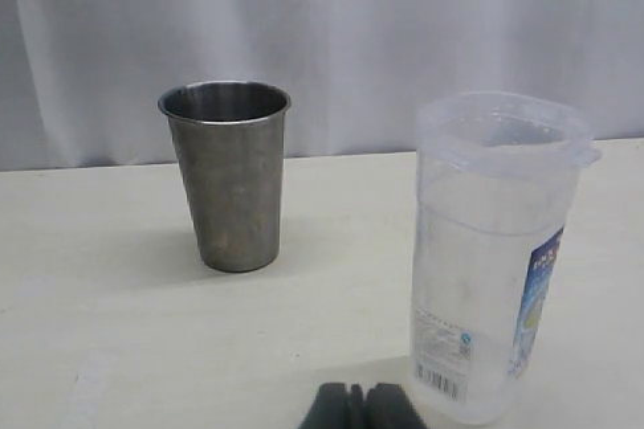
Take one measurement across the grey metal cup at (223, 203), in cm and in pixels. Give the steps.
Physical span ≈ 14.1 cm
Edges: (223, 82), (223, 270)
Span in the image = 270 − 82 = 188 px
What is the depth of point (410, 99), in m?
0.69
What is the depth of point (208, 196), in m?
0.46
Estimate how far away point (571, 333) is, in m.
0.46
